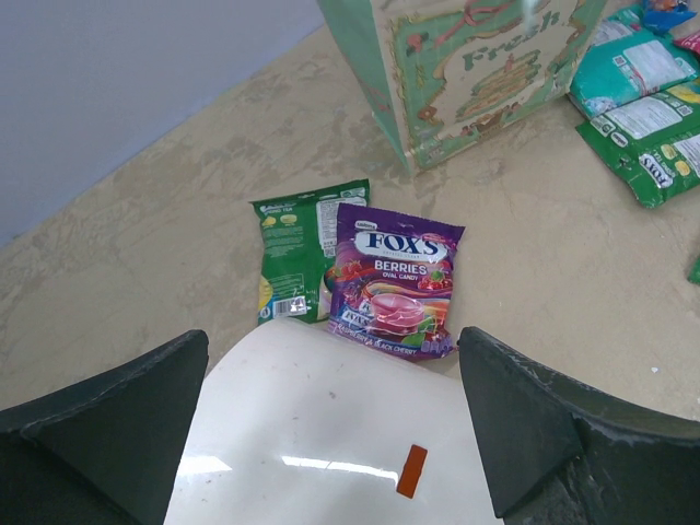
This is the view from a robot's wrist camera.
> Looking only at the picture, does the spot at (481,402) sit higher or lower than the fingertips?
Lower.
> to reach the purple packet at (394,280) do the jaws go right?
Yes.
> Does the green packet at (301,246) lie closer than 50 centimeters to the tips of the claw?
Yes.
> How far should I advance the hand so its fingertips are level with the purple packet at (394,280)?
About 19.6 centimeters.
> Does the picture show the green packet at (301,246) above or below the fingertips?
Above.
